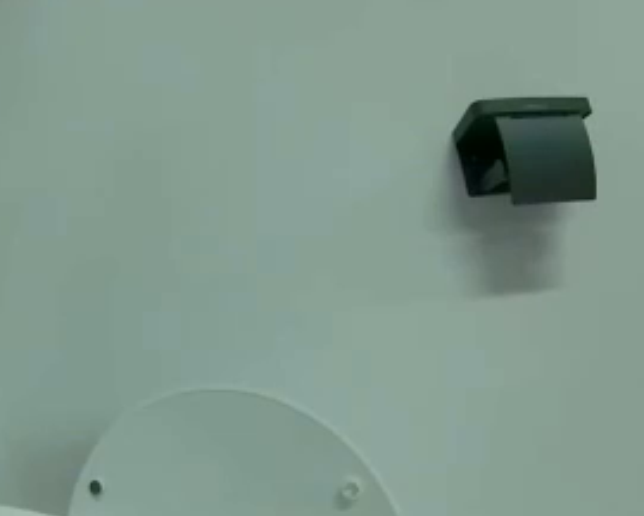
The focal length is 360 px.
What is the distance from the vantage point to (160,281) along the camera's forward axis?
1.873 feet

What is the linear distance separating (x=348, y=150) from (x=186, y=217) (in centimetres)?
27.2

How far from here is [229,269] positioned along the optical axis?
56.8 centimetres

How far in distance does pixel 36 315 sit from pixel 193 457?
0.57m

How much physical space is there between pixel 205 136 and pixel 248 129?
72mm

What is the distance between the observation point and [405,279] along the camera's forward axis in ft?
1.84

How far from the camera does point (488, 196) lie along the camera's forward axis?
22.38 inches

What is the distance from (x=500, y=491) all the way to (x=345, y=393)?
305 millimetres

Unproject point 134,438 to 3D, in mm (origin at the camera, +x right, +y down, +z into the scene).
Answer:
(-167, 163, 268)

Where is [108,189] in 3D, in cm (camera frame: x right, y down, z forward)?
(-37.1, -14.8, 59.5)

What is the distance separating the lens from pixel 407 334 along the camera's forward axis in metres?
0.55

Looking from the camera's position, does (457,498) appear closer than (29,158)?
Yes

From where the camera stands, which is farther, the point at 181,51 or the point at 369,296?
the point at 181,51

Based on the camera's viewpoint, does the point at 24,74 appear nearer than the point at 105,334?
No

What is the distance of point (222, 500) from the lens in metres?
0.25

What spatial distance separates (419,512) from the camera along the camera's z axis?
1.678 feet

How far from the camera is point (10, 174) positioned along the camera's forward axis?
61.4cm
